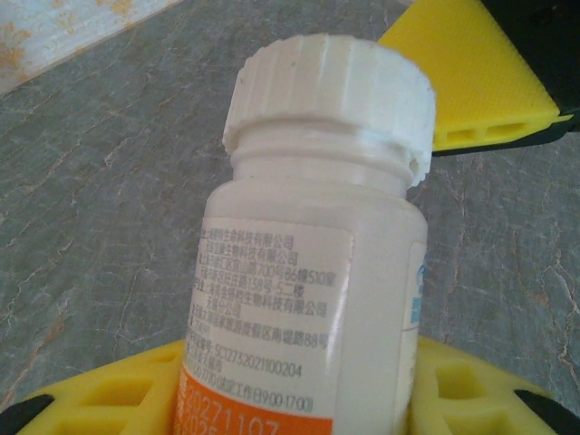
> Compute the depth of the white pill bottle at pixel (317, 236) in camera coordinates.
Depth: 5.3cm.
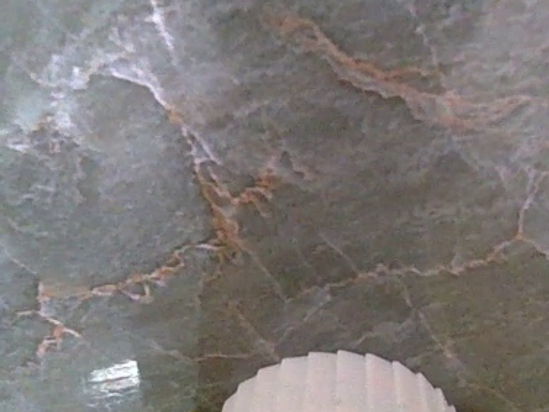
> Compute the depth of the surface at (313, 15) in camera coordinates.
Depth: 6.7cm.
